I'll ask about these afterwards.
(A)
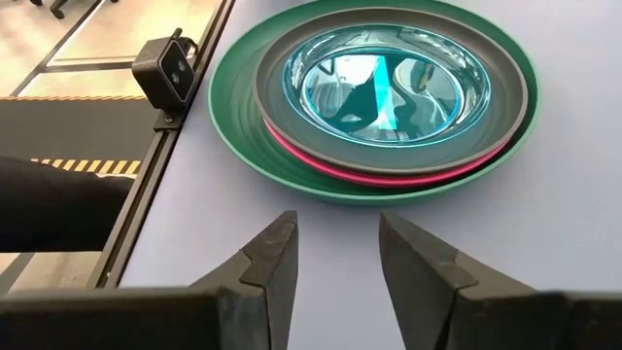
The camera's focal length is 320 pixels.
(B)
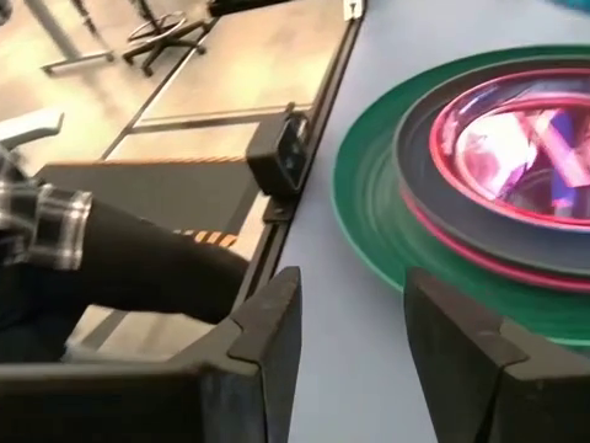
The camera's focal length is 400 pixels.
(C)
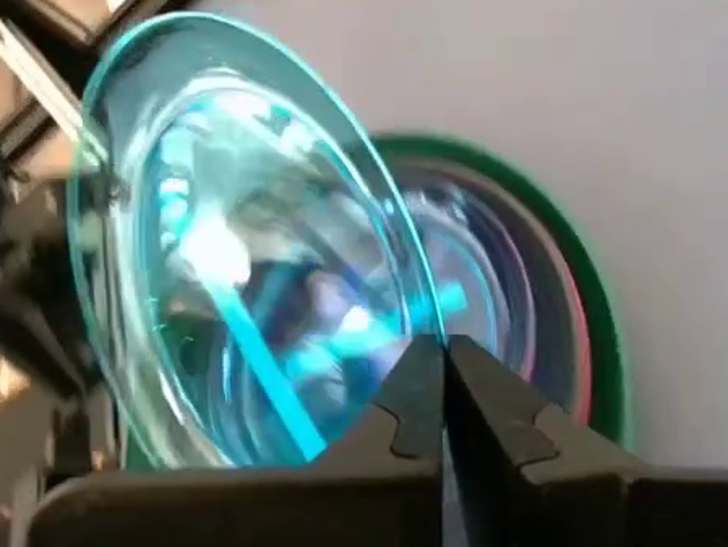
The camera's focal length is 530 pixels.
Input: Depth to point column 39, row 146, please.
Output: Around 57.2cm
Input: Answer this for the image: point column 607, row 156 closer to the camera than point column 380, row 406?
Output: No
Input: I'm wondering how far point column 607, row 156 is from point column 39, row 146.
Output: Around 57.1cm
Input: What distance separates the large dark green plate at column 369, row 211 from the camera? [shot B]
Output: Around 26.2cm
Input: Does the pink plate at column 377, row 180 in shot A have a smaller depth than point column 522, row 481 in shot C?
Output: No
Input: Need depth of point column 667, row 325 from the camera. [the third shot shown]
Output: Around 19.6cm
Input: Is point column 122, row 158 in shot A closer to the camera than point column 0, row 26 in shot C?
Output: No
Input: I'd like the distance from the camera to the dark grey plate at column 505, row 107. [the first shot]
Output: Around 22.1cm
